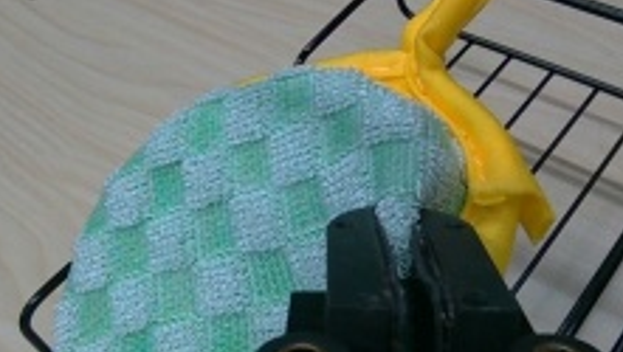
Is the surface at (204, 122) less than 9 inches out from the lens? Return a boolean.
True
Estimate depth: the surface at (125, 226).
6.0 inches
whether the surface at (590, 201) is farther from the viewer than the surface at (277, 212)
Return a boolean.
True
depth of the round pot holder at (238, 266)
5.0 inches
Which is closer to where the photo was taken from, the surface at (210, 223) or the surface at (232, 63)?
The surface at (210, 223)
how far away is the surface at (184, 333) from the camera in this shot
5.1 inches
How distant is the surface at (232, 63) from the round pot holder at (238, 266)?
8.3 inches
